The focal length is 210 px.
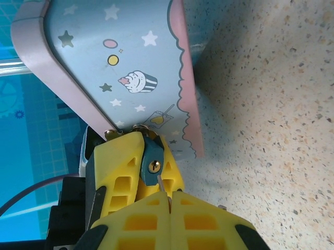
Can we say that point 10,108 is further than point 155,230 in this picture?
Yes

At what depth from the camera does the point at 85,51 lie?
0.092m

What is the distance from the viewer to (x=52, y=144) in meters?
0.712

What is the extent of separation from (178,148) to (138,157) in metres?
0.047

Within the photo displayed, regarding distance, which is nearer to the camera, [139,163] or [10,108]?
[139,163]

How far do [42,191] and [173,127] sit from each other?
71.0 centimetres

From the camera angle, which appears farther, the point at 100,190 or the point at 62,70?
the point at 100,190

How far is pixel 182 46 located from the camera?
0.095 m

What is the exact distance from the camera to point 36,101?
28.76 inches

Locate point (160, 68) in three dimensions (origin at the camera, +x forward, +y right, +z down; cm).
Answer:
(10.3, -0.4, -3.0)

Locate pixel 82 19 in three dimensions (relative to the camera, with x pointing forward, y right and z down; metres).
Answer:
(0.085, -0.036, -0.045)

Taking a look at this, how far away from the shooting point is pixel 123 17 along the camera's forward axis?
0.277 feet

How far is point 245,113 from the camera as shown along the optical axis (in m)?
0.177

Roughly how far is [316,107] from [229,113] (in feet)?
0.297

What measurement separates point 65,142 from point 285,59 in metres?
0.745

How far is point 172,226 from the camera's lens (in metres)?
0.063

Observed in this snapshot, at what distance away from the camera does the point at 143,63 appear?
0.100m
